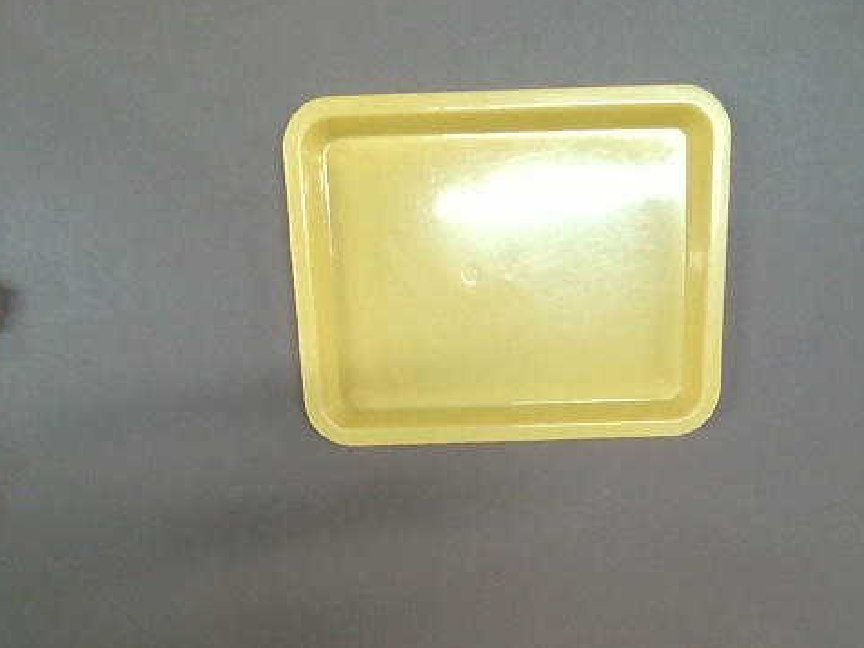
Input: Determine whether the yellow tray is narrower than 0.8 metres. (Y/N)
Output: Y
